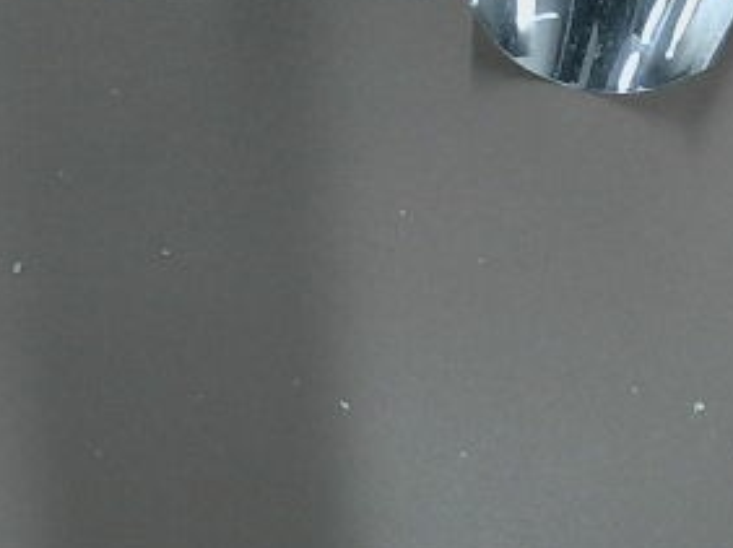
camera range to the spot at (562, 133) - 340 mm
the spot at (81, 146) range from camera - 355 mm
the spot at (710, 307) → the spot at (81, 146) length - 187 mm
